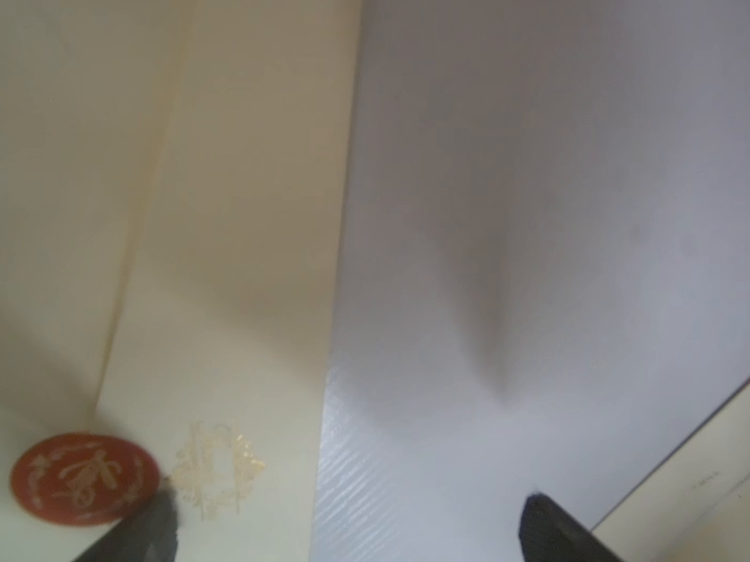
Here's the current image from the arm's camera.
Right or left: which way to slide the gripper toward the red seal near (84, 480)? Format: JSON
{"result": "left"}
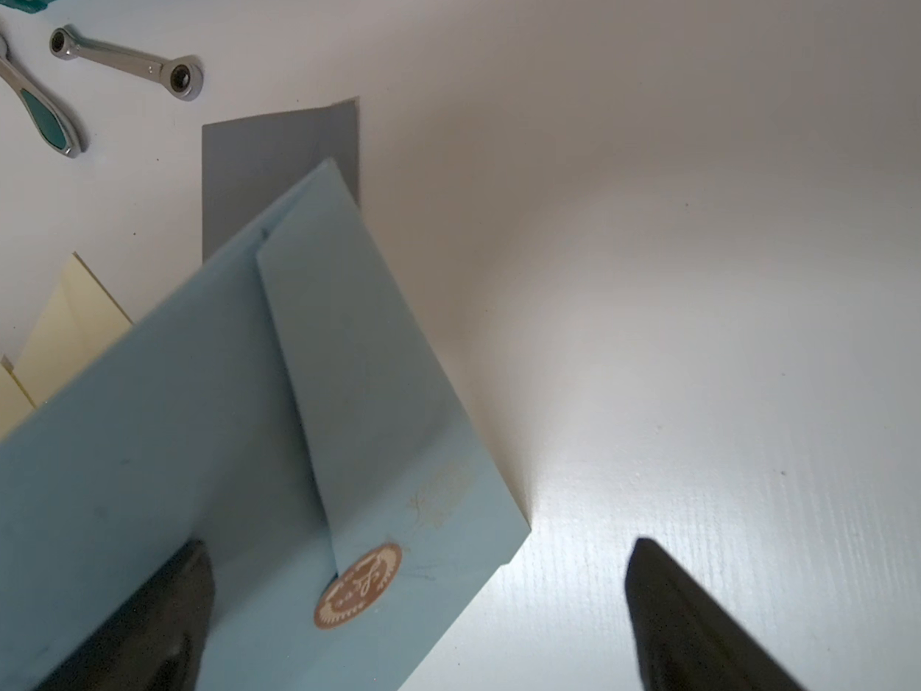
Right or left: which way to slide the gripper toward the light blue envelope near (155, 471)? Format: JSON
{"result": "left"}
